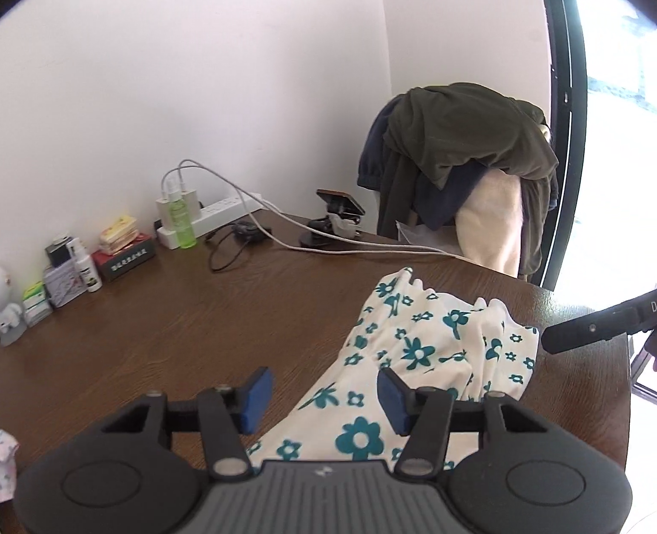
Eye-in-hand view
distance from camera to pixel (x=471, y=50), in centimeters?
about 80.3 cm

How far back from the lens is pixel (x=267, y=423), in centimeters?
about 21.7 cm

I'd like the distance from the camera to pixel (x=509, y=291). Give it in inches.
about 13.2 in

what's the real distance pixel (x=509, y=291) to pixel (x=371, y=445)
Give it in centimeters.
about 26.9 cm

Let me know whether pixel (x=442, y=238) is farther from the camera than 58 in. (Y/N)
N

